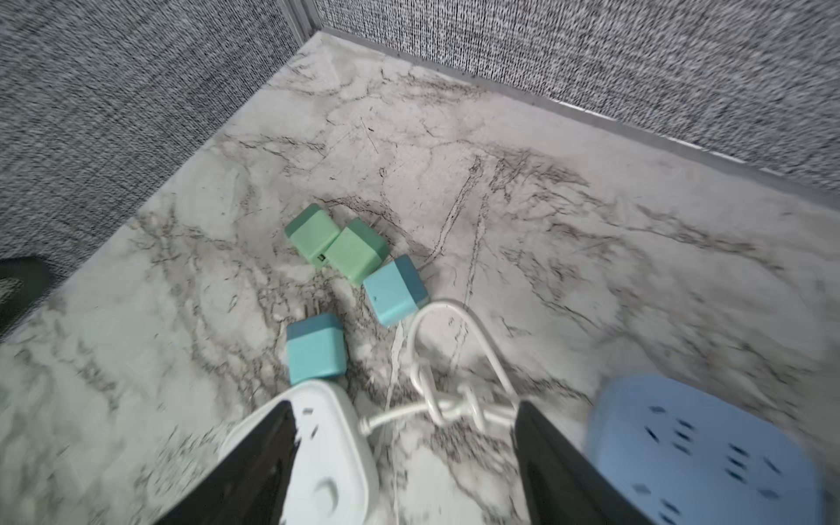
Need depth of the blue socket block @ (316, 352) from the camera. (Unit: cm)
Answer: Estimated at 23.4cm.
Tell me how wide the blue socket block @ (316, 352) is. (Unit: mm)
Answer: roughly 46mm
